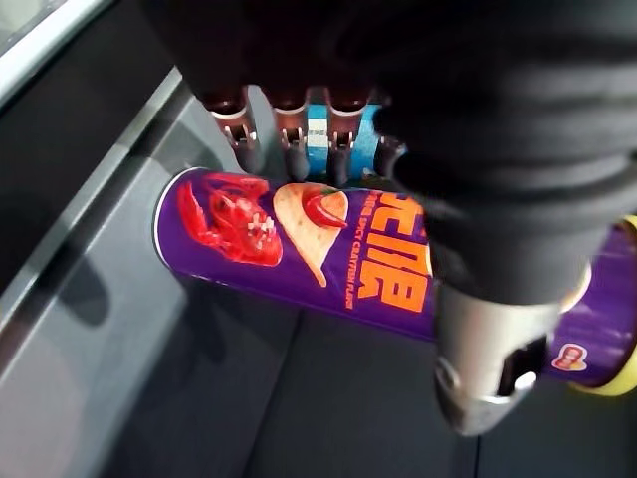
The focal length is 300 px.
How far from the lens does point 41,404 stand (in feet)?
0.423

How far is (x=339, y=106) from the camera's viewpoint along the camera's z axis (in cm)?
12.6

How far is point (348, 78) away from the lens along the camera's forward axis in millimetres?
80

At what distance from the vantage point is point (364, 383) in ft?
1.145

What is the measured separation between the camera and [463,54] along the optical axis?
1.82 inches

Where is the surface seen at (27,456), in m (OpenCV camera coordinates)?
(-0.129, 0.090, 0.126)

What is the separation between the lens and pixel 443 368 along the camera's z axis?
8.4 centimetres

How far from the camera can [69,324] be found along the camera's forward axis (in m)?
0.133

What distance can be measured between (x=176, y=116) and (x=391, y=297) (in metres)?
0.150

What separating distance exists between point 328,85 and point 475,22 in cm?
5.2

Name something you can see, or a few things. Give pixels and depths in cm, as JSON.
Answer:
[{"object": "purple can", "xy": [328, 248], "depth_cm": 13.6}]

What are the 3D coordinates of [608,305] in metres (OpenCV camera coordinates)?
(0.099, 0.020, 0.107)

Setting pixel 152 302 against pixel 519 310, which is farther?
pixel 152 302

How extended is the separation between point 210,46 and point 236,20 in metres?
0.013

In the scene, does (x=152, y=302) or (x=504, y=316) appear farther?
(x=152, y=302)

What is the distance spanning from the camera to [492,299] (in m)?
0.065

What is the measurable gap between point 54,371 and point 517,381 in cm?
17.8

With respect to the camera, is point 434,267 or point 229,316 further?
point 229,316
